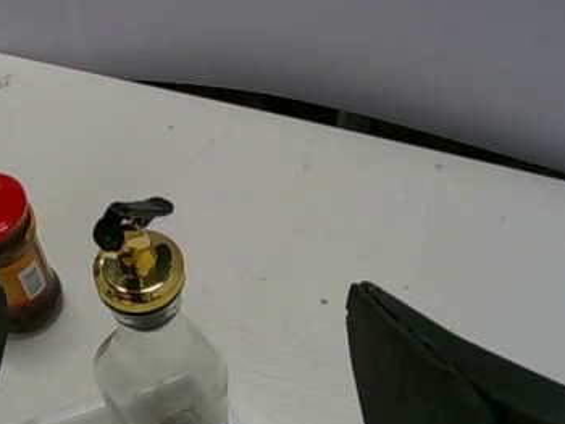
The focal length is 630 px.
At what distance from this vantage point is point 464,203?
630 millimetres

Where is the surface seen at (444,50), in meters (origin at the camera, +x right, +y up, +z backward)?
(0.152, 0.153, -0.625)

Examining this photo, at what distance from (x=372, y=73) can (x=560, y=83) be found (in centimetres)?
17.4

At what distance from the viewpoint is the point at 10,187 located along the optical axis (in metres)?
0.435

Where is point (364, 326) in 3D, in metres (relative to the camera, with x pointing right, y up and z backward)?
(0.017, -0.025, -0.138)

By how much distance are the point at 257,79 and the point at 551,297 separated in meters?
0.373

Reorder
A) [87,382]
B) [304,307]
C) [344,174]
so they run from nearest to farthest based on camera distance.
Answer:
1. [87,382]
2. [304,307]
3. [344,174]

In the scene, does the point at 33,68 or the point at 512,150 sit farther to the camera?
the point at 33,68

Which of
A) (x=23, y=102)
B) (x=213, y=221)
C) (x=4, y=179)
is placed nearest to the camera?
(x=4, y=179)

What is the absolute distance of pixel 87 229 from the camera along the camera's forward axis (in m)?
0.583

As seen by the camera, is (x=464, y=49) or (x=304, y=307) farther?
(x=464, y=49)

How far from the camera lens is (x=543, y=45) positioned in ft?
1.935

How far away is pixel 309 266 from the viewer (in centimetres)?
57.0

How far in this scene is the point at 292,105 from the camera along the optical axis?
737mm

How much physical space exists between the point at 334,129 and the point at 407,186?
0.338ft

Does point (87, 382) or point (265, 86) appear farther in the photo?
point (265, 86)

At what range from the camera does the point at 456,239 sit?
0.601 m

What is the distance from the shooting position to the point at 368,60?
661 millimetres

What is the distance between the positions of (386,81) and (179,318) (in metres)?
0.475

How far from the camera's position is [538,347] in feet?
1.748

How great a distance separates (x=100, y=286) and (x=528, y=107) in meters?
0.526

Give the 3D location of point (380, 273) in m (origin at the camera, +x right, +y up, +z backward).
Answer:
(0.084, -0.054, -0.571)

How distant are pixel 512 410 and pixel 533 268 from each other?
0.540 metres
